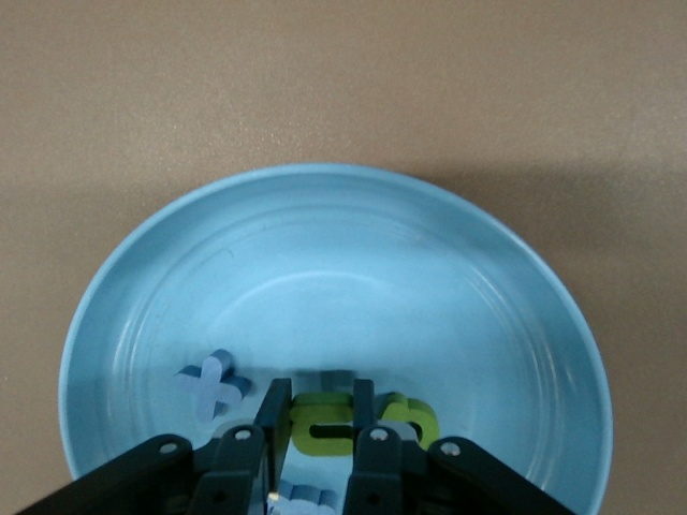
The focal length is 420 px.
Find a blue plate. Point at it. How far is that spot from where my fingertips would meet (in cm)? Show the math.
Where the fingertips would meet: at (320, 419), depth ≈ 16.4 cm
Blue plate: at (304, 268), depth ≈ 16.1 cm
Forward = object depth - fingertip depth = 16.1 - 16.4 = -0.3 cm
Right of the fingertips ≈ -0.6 cm
Down from the fingertips ≈ -6.0 cm
Total distance = sqrt(forward^2 + right^2 + down^2) = sqrt((-0.3)^2 + (-0.6)^2 + (-6.0)^2) = 6.0 cm
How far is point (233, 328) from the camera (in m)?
0.168
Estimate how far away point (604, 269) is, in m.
0.155
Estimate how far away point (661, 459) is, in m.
0.167
